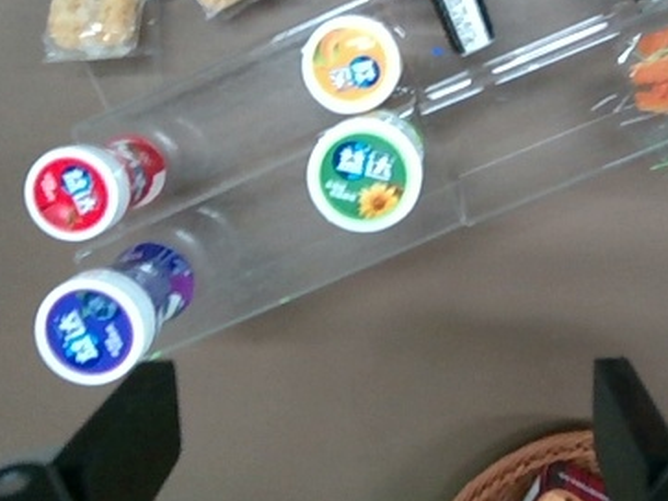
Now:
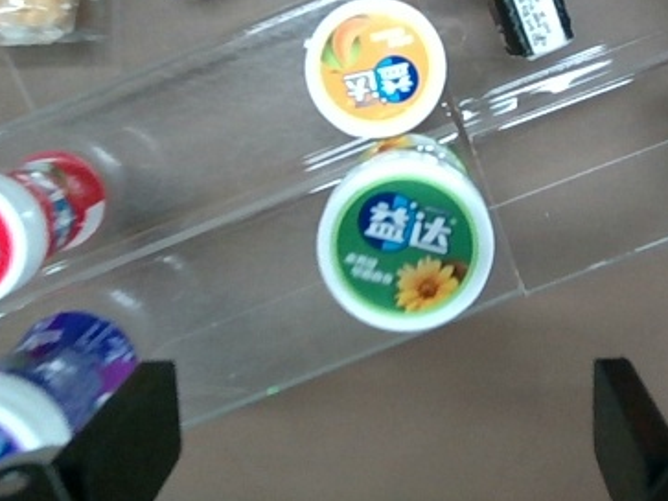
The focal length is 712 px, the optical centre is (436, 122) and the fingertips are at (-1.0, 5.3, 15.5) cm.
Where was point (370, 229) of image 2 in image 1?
[340, 166]
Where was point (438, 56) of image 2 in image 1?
[394, 55]
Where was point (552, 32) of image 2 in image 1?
[478, 35]
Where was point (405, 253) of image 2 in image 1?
[363, 181]
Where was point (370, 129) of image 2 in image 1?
[348, 107]
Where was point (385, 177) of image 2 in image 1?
[349, 132]
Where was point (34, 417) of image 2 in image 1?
[134, 297]
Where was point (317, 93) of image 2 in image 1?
[311, 84]
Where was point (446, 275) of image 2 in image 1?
[389, 194]
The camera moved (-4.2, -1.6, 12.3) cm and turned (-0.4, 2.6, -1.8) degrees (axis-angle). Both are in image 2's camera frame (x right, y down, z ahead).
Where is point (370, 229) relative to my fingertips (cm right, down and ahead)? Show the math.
Match in image 1: (340, 166)
Lens distortion: small
Corrected for the turn = (340, 166) rotated by (0.4, -2.6, 1.8) degrees = (306, 158)
Shift in y = 158 - 229 = -71 px
Pixels from centre = 158 - 122 = 36 px
Depth = (focal length · move down - pixels from centre · move ahead) / shift = (712 · (-1.6) - 36 · 12.3) / (-71) = (-1139.2 - 442.8) / (-71) = -1582 / (-71) = 22.3 cm
Right of the camera = (x - centre x) · depth / focal length = (370 - 436) · 22.3 / 712 = -2.1 cm
Down from the camera = (y - centre y) · depth / focal length = (229 - 122) · 22.3 / 712 = 3.4 cm
Offset = (right, down, depth) - fingertips = (-2.1, 3.4, 22.3) - (-1.0, 5.3, 15.5) = (-1.1, -1.9, 6.8) cm
Between the fingers? no
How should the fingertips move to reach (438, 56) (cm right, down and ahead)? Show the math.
Match in image 1: (394, 55)
Lens distortion: small
Corrected for the turn = (394, 55) rotated by (0.4, -2.6, 1.8) degrees = (364, 48)
Shift in x = 364 - 438 = -74 px
Pixels from centre = 364 - 436 = -72 px
Depth = (focal length · move right - pixels from centre · move ahead) / shift = (712 · (-4.2) - (-72) · 12.3) / (-74) = (-2990.4 - (-885.6)) / (-74) = -2104.8 / (-74) = 28.4 cm
Right of the camera = (x - centre x) · depth / focal length = (438 - 436) · 28.4 / 712 = 0.1 cm
Down from the camera = (y - centre y) · depth / focal length = (56 - 122) · 28.4 / 712 = -2.6 cm
Offset = (right, down, depth) - fingertips = (0.1, -2.6, 28.4) - (-1.0, 5.3, 15.5) = (1.1, -7.9, 12.9) cm
Between the fingers? no
